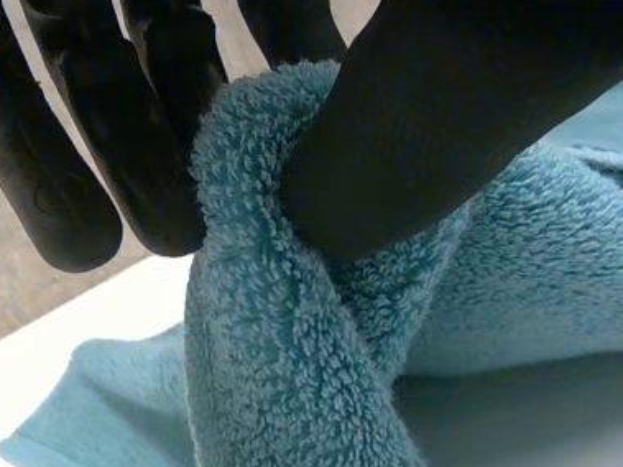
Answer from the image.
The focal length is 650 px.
<question>depth from camera for pixel (x=160, y=280)
Spell it out.</question>
<answer>Six hundred seven millimetres</answer>
<question>quick check: pixel (x=46, y=268) or pixel (x=25, y=362) closer to cam?</question>
<answer>Pixel (x=25, y=362)</answer>
<question>need distance pixel (x=160, y=280) to pixel (x=25, y=362)
Spell it out.</question>
<answer>One hundred forty-three millimetres</answer>
<question>Estimate the distance between the camera and pixel (x=35, y=326). Spell it out.</question>
<answer>Six hundred thirty-five millimetres</answer>
<question>I'd like the distance from the camera to pixel (x=12, y=280). Spell it out.</question>
<answer>Six hundred thirty-six millimetres</answer>
